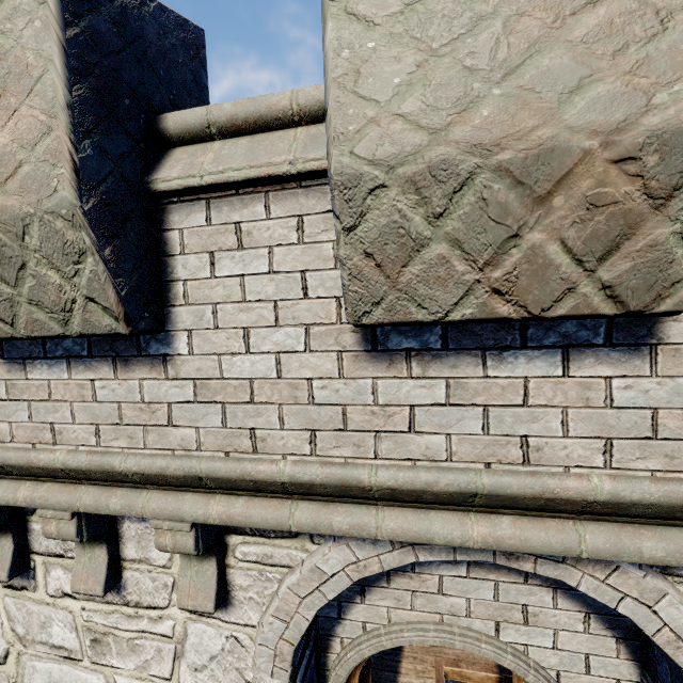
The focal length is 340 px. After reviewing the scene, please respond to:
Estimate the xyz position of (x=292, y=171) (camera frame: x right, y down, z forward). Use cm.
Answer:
(-25, -89, 178)

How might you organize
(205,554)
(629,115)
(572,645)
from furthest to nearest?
(572,645) > (205,554) > (629,115)

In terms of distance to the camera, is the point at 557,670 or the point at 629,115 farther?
the point at 557,670

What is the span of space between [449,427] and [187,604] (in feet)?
8.09

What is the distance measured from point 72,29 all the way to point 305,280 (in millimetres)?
1542

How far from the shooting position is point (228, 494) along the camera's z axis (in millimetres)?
2268

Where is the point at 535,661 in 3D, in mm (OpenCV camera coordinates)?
(1698, 2802, 2994)

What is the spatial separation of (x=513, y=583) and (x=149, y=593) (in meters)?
3.14

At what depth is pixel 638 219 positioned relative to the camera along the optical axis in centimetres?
121

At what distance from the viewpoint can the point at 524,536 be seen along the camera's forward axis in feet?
6.04

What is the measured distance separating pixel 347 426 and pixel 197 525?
1416 millimetres

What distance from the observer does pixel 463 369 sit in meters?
1.76

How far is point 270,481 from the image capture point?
201cm

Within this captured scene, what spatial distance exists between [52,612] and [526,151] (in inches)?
196

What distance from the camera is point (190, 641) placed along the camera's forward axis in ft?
9.38

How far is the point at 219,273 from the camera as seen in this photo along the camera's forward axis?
2002 millimetres

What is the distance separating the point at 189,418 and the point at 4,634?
3.50 m

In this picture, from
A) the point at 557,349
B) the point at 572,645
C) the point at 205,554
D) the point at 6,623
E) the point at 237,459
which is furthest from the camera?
the point at 6,623

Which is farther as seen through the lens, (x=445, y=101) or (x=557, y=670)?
(x=557, y=670)

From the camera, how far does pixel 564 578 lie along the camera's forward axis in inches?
83.8

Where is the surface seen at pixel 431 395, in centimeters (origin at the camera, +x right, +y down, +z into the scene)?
(48, 29, 181)

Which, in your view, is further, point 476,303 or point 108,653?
point 108,653

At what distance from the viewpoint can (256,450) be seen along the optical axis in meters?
2.04
